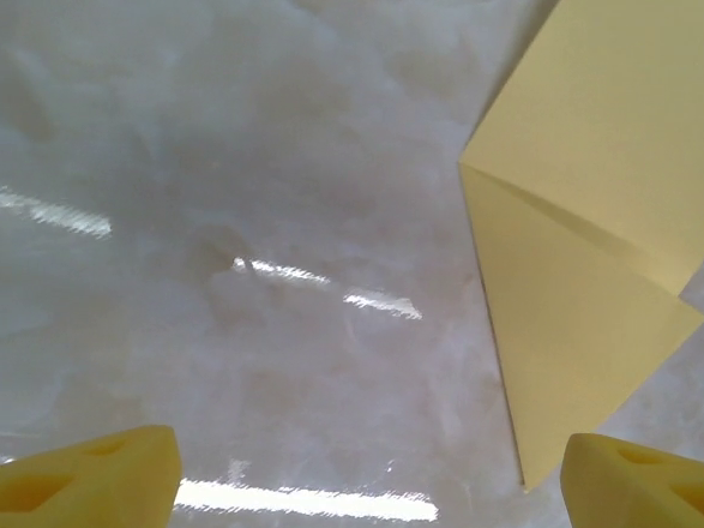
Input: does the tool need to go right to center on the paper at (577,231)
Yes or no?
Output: yes
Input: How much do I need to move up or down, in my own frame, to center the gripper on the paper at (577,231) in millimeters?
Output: I'd say 10 mm up.
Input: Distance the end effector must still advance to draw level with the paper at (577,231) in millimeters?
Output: Roughly 101 mm ahead of the tips.
